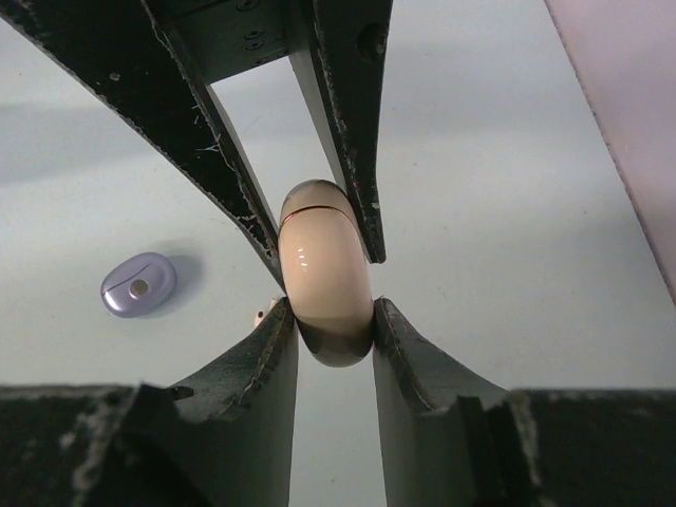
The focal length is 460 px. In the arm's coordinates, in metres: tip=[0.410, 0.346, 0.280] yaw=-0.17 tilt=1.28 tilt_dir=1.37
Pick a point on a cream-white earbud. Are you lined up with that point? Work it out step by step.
Cream-white earbud: pixel (320, 247)
Spot straight below the gripper: (337, 307)
Gap right in the image ≈ -0.009 m
Gap up in the image ≈ 0.006 m
Image right, in the arm's axes = (cos(yaw), sin(yaw)) = (cos(-0.17), sin(-0.17)) = (0.986, -0.169)
Image up, in the arm's axes = (-sin(yaw), cos(yaw)) = (0.169, 0.986)
Move = gap right × image right + gap up × image up = -0.009 × (0.986, -0.169) + 0.006 × (0.169, 0.986) = (-0.008, 0.007) m
New position = tip + move = (0.410, 0.346) + (-0.008, 0.007) = (0.402, 0.353) m
Distance to move = √((-0.008)² + 0.007²) = 0.011 m
Lined up (within 0.02 m)? 0.011 < 0.02, so yes
